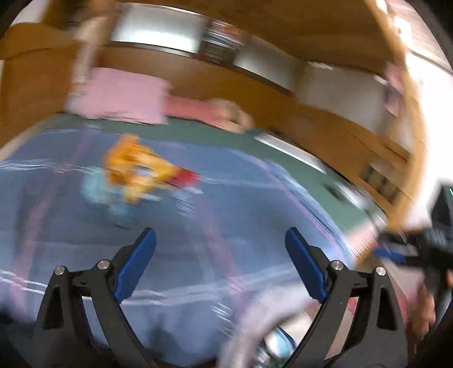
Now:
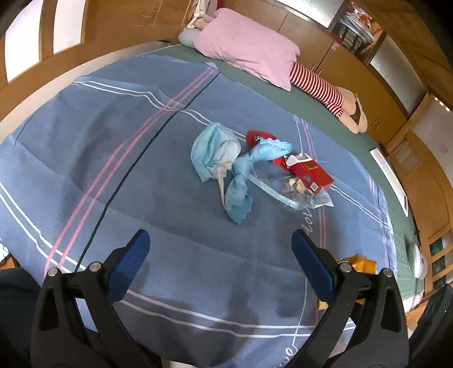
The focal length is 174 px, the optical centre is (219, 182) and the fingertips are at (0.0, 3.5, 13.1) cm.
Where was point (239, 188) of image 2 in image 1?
[121, 204]
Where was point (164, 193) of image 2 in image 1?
[75, 223]
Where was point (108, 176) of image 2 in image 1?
[39, 224]
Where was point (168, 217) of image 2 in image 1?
[80, 236]
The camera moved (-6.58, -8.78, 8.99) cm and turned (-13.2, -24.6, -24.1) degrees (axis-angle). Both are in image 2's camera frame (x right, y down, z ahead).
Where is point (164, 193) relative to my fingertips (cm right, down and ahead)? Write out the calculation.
Same point in image 1: (75, 223)
Lens distortion: too large to triangulate
Depth ≈ 21.0 cm
Right of the camera ≈ -6.8 cm
Down from the camera ≈ 1.4 cm
From the fingertips = (right, down, depth) − fingertips = (-6.8, 1.4, 21.0) − (0.0, 3.5, 13.1) = (-6.8, -2.1, 7.9) cm
Between the fingers? no
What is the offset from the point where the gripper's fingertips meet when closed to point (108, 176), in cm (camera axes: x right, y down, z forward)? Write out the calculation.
Same point in image 1: (39, 224)
Lens distortion: too large to triangulate
Depth ≈ 19.3 cm
Right of the camera ≈ -14.5 cm
Down from the camera ≈ -0.7 cm
From the fingertips = (right, down, depth) − fingertips = (-14.5, -0.7, 19.3) − (0.0, 3.5, 13.1) = (-14.5, -4.2, 6.2) cm
Between the fingers? no
